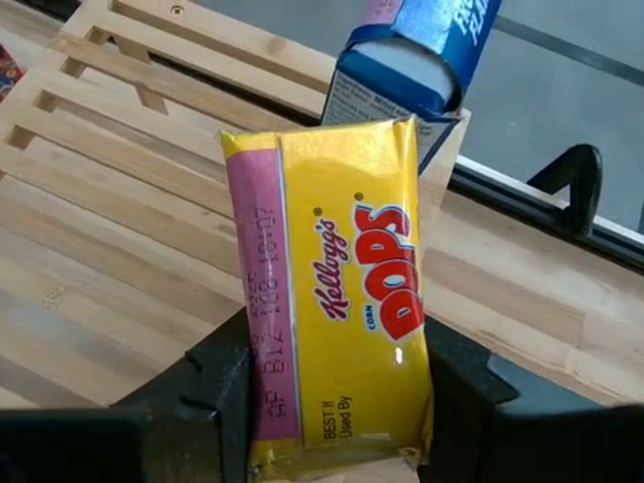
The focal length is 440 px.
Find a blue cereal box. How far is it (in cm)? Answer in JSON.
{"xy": [409, 58], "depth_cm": 11.7}
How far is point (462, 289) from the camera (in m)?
0.404
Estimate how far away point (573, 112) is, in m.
1.515
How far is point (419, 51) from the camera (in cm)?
11.7
